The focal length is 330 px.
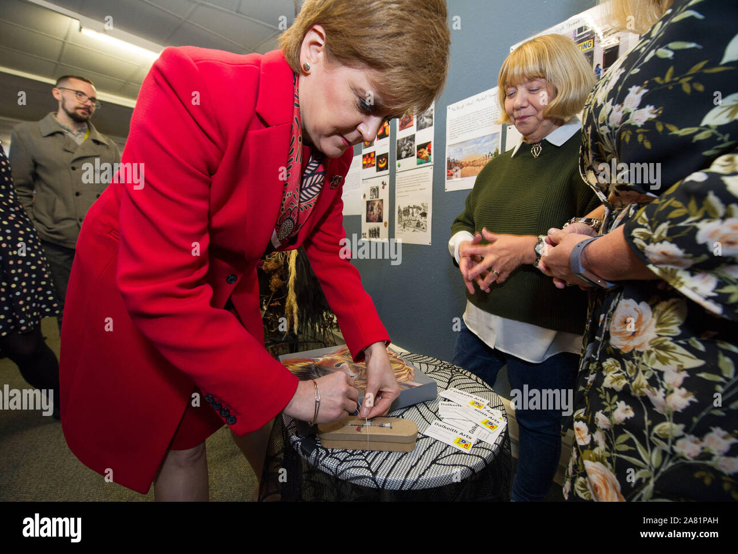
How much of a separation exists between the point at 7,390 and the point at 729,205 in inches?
145

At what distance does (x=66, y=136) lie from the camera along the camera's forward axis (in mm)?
2094

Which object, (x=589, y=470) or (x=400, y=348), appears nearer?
(x=589, y=470)

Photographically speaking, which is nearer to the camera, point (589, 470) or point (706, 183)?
point (706, 183)

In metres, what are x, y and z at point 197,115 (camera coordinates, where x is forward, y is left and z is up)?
(0.46, 0.24, 0.23)

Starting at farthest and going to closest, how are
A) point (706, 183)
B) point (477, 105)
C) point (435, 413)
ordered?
1. point (477, 105)
2. point (435, 413)
3. point (706, 183)

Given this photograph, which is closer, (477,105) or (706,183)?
(706,183)

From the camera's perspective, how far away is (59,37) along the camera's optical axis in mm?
3413

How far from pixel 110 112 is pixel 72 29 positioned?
2821 mm

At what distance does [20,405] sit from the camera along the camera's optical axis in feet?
7.25

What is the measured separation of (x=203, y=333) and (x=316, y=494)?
1.27 ft

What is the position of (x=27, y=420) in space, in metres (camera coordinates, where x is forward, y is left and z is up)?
(2.00, 2.06, -0.87)

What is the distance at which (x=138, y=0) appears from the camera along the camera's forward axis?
2698 mm

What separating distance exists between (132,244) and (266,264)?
1631 millimetres

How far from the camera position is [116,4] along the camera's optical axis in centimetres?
275

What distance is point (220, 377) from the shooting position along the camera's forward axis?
19.2 inches

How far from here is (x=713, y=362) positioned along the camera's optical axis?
0.41 metres

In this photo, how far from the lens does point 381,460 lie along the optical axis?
594 millimetres

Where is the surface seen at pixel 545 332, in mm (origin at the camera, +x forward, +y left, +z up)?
(1032, -558, -174)

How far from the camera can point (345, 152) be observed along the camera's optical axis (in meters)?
0.77

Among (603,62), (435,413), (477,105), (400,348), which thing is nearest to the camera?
(435,413)

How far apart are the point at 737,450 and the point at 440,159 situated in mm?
1673

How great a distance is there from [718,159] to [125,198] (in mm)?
764
